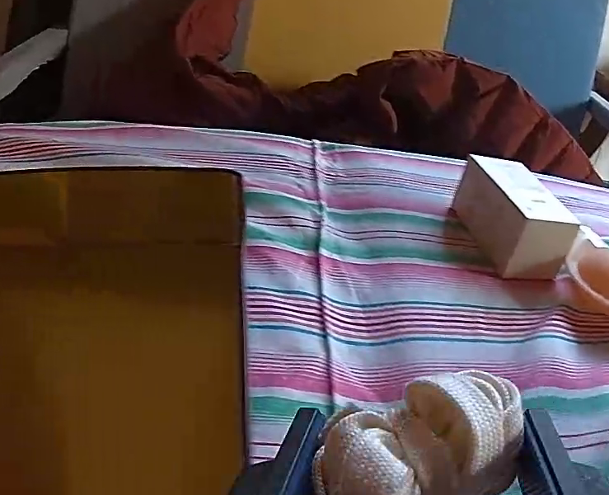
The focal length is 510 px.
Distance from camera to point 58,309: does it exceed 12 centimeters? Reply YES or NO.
YES
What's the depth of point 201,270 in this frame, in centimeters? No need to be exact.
The camera is 30 centimeters from point 201,270.
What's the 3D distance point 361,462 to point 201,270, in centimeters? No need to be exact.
22 centimeters
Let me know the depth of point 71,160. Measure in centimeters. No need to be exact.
40 centimeters from the camera.
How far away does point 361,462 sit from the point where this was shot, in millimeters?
Looks like 92 millimeters.
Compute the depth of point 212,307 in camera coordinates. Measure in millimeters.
I'd say 276 millimeters.
